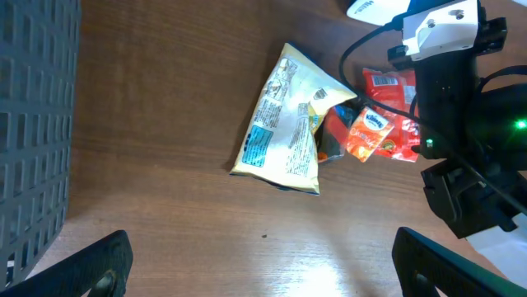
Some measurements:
The Euclidean distance from the gripper fingertips to the grey basket at 34,124 is 24.4cm.
Taken left-right from the claw, the red packet at 396,121 is located 22.2cm to the right.
Measured along the approach axis, the fingertips are short of the red packet at 396,121 by 35.4cm.
